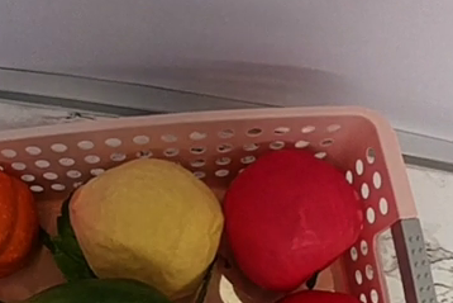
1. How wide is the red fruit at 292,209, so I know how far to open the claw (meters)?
Around 0.071 m.
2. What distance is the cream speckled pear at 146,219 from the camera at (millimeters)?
Around 193 mm.
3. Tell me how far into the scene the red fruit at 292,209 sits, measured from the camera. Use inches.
Around 8.3 in.
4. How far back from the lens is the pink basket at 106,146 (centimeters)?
Around 21.6 cm.
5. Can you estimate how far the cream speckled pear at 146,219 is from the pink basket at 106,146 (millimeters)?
Around 51 mm.
